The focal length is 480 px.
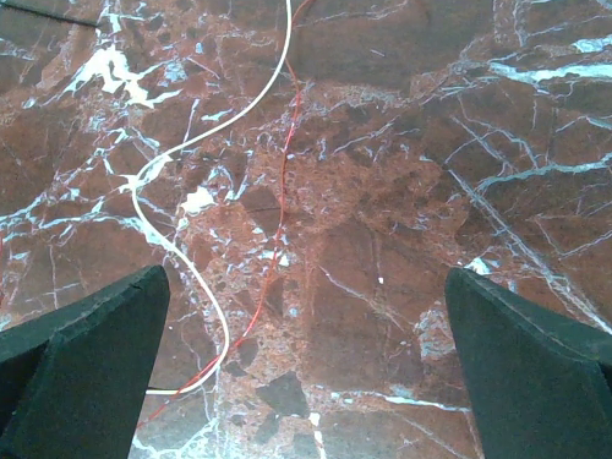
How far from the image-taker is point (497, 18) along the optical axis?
272 millimetres

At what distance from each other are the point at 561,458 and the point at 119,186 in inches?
11.89

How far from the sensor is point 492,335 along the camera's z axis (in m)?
0.109

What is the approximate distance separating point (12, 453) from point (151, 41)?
318 millimetres

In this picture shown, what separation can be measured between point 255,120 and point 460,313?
20.8 centimetres

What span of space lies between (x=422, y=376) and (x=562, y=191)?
12.1 cm

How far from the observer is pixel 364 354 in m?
0.261

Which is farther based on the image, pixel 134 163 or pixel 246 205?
pixel 134 163

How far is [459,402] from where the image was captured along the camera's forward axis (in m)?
0.245

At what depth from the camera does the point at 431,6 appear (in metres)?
0.284

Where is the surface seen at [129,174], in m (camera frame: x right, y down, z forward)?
(-0.119, -0.037, 0.322)

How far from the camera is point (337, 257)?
274 millimetres

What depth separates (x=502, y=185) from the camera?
256 millimetres

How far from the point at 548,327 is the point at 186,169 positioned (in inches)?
10.13

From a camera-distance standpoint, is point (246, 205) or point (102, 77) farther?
point (102, 77)

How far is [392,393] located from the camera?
0.834ft

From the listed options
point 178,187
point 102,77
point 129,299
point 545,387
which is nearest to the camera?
point 545,387

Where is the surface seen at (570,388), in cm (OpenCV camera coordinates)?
(4.2, 2.5, 7.7)

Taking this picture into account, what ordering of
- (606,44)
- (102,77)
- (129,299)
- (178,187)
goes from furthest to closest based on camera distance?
(102,77), (178,187), (606,44), (129,299)

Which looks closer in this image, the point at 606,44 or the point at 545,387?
the point at 545,387

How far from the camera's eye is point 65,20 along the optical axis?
36.1 cm

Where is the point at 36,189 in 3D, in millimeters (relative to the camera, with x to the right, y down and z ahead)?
(-193, -29, 341)

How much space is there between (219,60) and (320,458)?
0.823 ft
